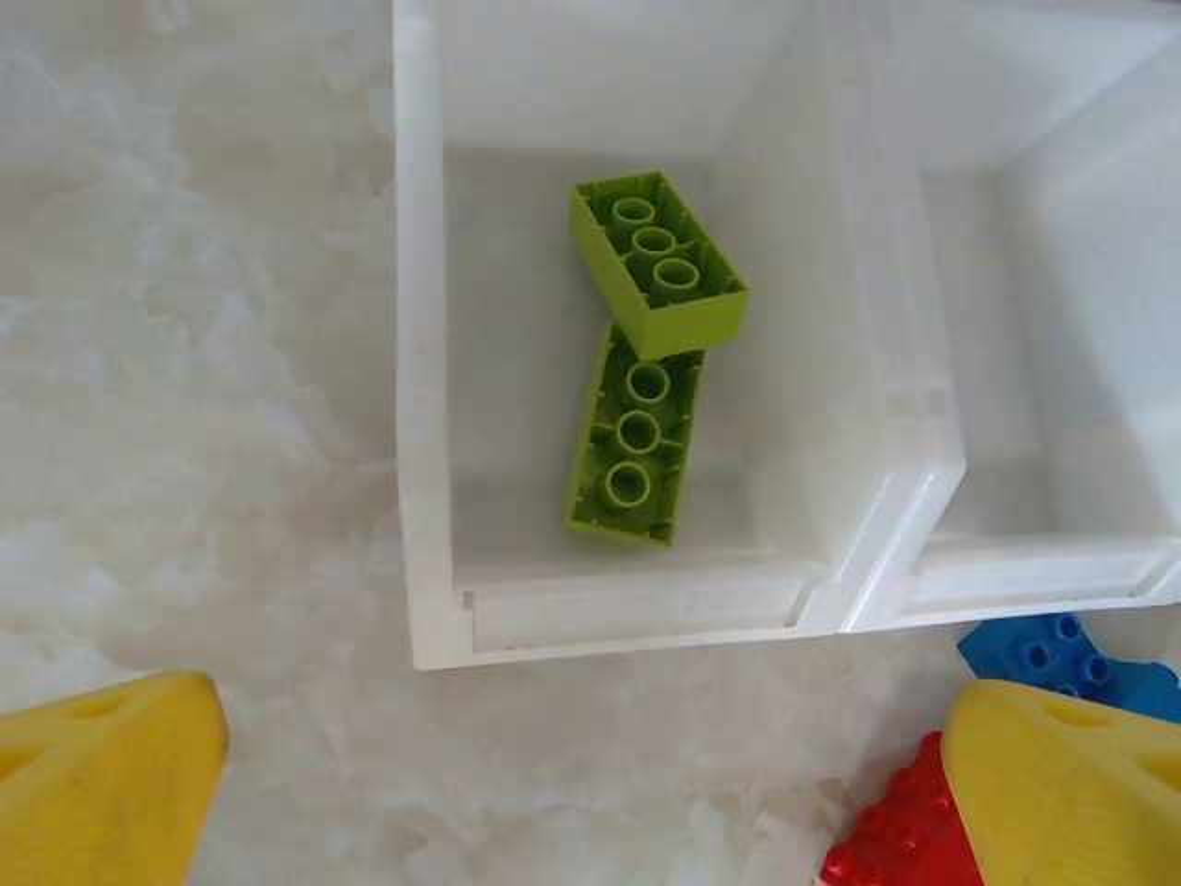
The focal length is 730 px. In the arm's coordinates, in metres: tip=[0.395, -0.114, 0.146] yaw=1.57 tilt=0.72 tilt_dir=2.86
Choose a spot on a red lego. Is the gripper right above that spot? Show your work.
Red lego: at (908, 840)
Spot straight below the gripper: (492, 668)
Offset right in the image ≈ 0.121 m
Offset up in the image ≈ -0.050 m
Image right, in the arm's axes = (cos(yaw), sin(yaw)) = (cos(1.57), sin(1.57)) = (0.001, 1.000)
Image up, in the arm's axes = (-sin(yaw), cos(yaw)) = (-1.000, 0.001)
Move = offset right × image right + offset up × image up = 0.121 × (0.001, 1.000) + (-0.050) × (-1.000, 0.001) = (0.050, 0.121) m
Goal = tip + move = (0.395, -0.114) + (0.050, 0.121) = (0.445, 0.007) m
Length of the move = √(0.050² + 0.121²) = 0.131 m
Lined up (within 0.02 m)? 0.131 ≥ 0.02, so no
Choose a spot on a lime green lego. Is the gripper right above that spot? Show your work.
Lime green lego: at (674, 294)
Spot straight below the gripper: (492, 668)
Offset right in the image ≈ 0.047 m
Offset up in the image ≈ 0.102 m
Image right, in the arm's axes = (cos(yaw), sin(yaw)) = (cos(1.57), sin(1.57)) = (0.001, 1.000)
Image up, in the arm's axes = (-sin(yaw), cos(yaw)) = (-1.000, 0.001)
Move = offset right × image right + offset up × image up = 0.047 × (0.001, 1.000) + 0.102 × (-1.000, 0.001) = (-0.102, 0.047) m
Goal = tip + move = (0.395, -0.114) + (-0.102, 0.047) = (0.293, -0.067) m
Length of the move = √((-0.102)² + 0.047²) = 0.112 m
Lined up (within 0.02 m)? 0.112 ≥ 0.02, so no
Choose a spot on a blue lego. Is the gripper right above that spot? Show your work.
Blue lego: at (1036, 650)
Spot straight below the gripper: (492, 668)
Offset right in the image ≈ 0.177 m
Offset up in the image ≈ 0.002 m
Image right, in the arm's axes = (cos(yaw), sin(yaw)) = (cos(1.57), sin(1.57)) = (0.001, 1.000)
Image up, in the arm's axes = (-sin(yaw), cos(yaw)) = (-1.000, 0.001)
Move = offset right × image right + offset up × image up = 0.177 × (0.001, 1.000) + 0.002 × (-1.000, 0.001) = (-0.002, 0.177) m
Goal = tip + move = (0.395, -0.114) + (-0.002, 0.177) = (0.393, 0.063) m
Length of the move = √((-0.002)² + 0.177²) = 0.177 m
Lined up (within 0.02 m)? 0.177 ≥ 0.02, so no
